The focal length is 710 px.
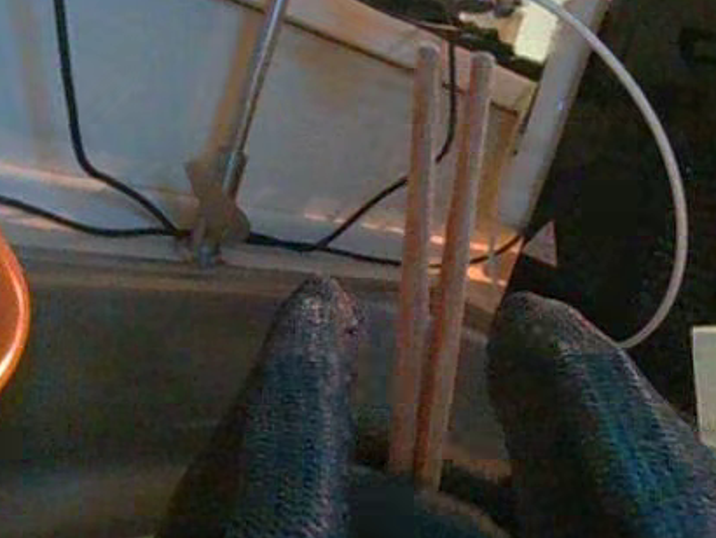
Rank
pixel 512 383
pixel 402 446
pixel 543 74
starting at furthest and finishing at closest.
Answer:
1. pixel 543 74
2. pixel 402 446
3. pixel 512 383

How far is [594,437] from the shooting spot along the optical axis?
0.068 m

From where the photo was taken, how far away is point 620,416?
0.069 metres

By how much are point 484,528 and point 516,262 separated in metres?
0.633

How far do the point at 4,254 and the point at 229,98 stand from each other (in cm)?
39.4

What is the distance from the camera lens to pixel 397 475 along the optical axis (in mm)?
118

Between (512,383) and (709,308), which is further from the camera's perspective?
(709,308)

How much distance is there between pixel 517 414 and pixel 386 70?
0.637 metres

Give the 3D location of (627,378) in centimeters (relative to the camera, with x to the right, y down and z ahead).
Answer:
(2.9, 1.2, 7.5)

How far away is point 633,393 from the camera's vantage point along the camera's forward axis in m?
0.072

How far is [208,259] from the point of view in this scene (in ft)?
1.878

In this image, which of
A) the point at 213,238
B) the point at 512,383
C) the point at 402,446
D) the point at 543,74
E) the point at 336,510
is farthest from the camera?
the point at 543,74

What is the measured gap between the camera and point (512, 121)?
2.680 ft

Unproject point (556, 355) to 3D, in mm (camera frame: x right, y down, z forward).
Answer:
(23, 10, 80)

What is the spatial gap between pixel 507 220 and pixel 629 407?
69.1cm

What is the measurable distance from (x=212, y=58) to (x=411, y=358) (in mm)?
504

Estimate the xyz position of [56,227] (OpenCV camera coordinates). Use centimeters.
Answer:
(-22.5, -3.0, 52.4)

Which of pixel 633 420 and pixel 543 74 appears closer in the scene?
pixel 633 420

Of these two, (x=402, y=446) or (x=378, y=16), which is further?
(x=378, y=16)

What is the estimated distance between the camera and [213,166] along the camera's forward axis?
56.2 centimetres

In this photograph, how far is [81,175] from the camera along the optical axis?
546mm

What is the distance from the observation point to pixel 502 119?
0.814m
